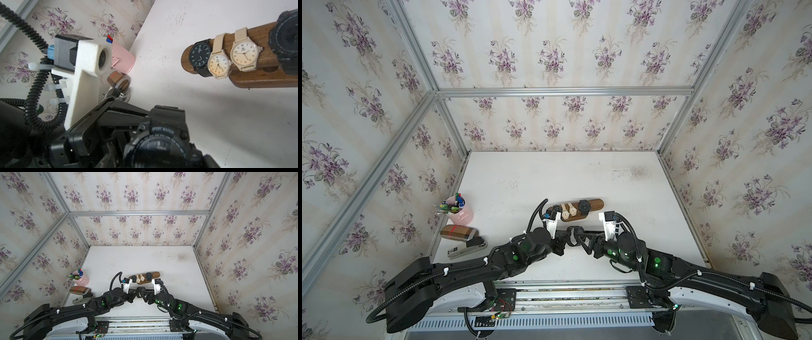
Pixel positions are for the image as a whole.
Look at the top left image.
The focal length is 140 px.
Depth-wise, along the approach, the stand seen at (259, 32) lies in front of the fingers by 0.13 m.
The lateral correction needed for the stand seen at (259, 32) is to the right.
